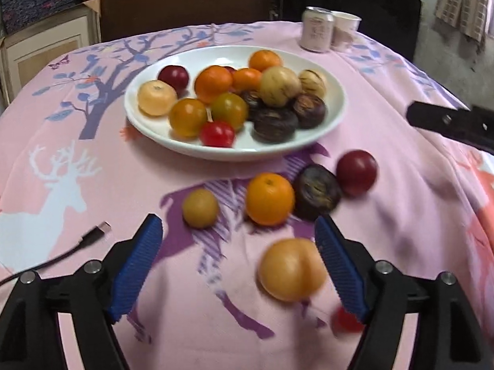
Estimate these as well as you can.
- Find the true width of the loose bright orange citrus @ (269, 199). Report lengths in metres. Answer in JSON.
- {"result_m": 0.04}
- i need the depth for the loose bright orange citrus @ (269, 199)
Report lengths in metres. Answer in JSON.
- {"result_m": 0.16}
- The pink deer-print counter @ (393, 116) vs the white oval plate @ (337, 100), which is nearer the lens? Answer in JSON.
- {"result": "white oval plate"}
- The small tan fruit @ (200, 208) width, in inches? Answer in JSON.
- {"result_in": 1}
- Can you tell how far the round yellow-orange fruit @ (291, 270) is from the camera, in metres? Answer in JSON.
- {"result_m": 0.13}
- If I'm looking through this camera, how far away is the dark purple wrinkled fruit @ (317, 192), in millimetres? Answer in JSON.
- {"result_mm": 180}
